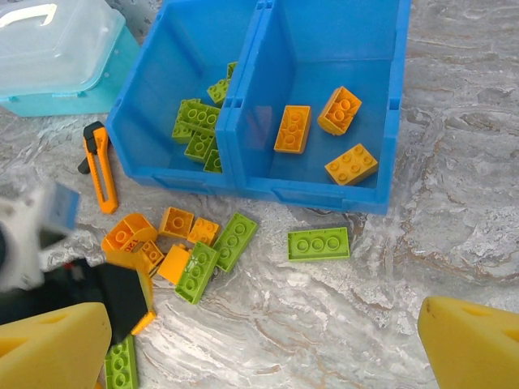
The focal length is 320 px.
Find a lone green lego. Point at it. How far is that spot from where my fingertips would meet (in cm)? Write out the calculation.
Where the fingertips would meet: at (264, 314), depth: about 9.3 cm
Lone green lego: at (317, 242), depth: about 33.7 cm
Forward = object depth - fingertip depth = 33.7 - 9.3 = 24.4 cm
Right of the fingertips: about 5.9 cm
Down from the fingertips: about 1.5 cm
Total distance = sqrt(forward^2 + right^2 + down^2) = sqrt(24.4^2 + 5.9^2 + 1.5^2) = 25.1 cm
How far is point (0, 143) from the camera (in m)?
0.592
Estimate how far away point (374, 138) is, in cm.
37.1
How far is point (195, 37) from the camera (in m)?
0.453
